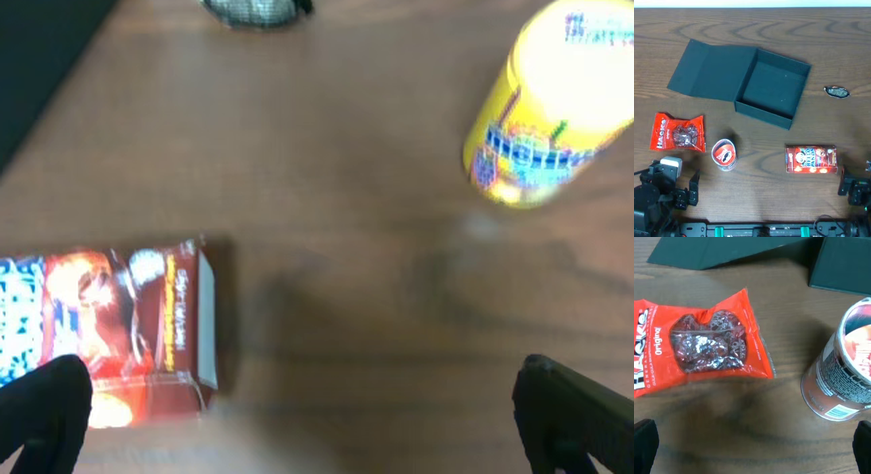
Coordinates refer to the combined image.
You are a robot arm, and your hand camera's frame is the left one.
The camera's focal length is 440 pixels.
Along the gripper's pointing direction, the yellow tub located at 567,100 lies ahead of the fingertips by four inches.
With respect to the fingers, the yellow tub located at 567,100 is located on the right.
In the tool frame, the up-or-down offset from the tool line to the yellow tub located at 567,100 is two inches up.
